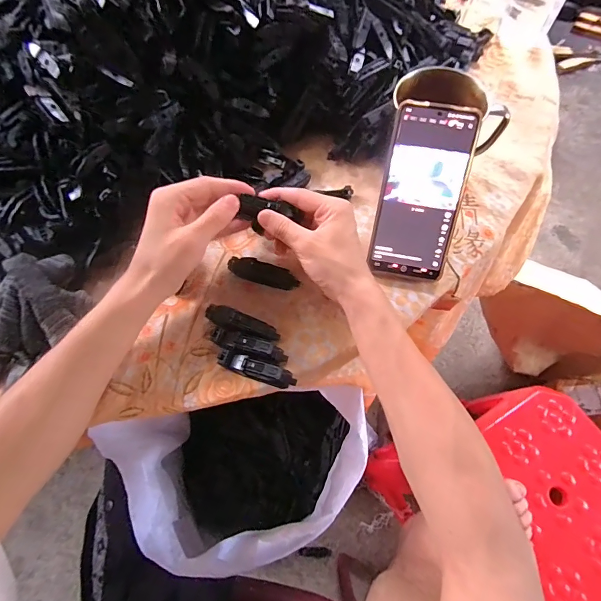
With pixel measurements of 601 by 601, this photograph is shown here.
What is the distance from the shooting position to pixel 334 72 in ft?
1.36

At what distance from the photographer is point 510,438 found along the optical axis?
0.61m

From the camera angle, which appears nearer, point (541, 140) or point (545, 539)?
point (541, 140)

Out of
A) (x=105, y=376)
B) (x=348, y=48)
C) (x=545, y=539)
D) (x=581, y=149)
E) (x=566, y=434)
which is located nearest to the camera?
(x=105, y=376)

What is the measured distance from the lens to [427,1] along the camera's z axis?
0.52 m

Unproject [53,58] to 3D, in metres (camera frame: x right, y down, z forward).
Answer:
(-0.253, -0.248, 0.377)

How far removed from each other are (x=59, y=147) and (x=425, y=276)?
399 millimetres

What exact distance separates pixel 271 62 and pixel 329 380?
1.174ft

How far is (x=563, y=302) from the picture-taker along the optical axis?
69.6cm

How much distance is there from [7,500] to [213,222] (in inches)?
10.72

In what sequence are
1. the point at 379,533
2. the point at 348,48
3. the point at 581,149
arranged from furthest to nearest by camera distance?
the point at 581,149 → the point at 379,533 → the point at 348,48

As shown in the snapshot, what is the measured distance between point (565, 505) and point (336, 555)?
0.57 metres

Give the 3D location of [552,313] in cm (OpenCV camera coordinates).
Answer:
(50.6, 2.7, 73.8)

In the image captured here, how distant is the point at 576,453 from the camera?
603mm

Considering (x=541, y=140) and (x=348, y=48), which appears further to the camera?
(x=541, y=140)

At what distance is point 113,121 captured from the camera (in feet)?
1.29

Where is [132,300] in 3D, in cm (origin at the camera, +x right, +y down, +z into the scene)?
(-14.1, 0.0, 30.7)

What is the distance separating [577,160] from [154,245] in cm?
161.2

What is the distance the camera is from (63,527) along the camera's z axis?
946 mm

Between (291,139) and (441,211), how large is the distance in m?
0.20

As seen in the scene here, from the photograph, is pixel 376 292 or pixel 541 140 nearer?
pixel 376 292

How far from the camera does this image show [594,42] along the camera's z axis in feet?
5.18

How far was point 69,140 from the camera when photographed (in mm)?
378
